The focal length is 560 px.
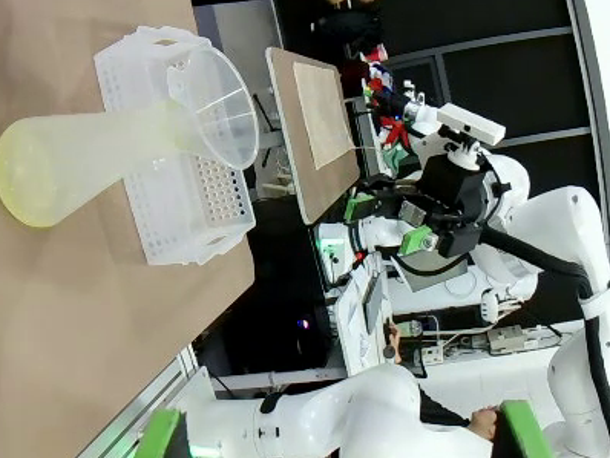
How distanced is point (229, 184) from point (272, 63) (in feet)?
3.446

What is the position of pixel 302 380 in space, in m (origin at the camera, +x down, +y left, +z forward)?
(0.590, 0.013, 2.109)

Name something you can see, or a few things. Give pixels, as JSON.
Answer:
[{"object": "flask", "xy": [88, 164]}]

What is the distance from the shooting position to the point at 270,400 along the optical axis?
847mm

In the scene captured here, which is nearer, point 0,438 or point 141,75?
point 0,438

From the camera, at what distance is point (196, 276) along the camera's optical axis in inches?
30.64

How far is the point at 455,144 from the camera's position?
61.7 cm

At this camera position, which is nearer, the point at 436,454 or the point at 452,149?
the point at 452,149

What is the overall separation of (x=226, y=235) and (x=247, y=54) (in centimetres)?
328.6

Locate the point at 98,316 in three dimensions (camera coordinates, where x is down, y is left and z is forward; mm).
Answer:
(89, 218, 554)

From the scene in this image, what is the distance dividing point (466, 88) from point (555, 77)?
78.1cm

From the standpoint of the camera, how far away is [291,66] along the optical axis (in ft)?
6.383

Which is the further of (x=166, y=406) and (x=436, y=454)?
(x=166, y=406)

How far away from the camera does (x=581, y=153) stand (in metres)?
4.315

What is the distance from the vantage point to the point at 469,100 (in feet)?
14.769

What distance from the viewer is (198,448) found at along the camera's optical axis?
0.813m

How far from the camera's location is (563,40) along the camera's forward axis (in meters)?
4.176

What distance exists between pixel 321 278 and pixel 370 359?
50.0cm
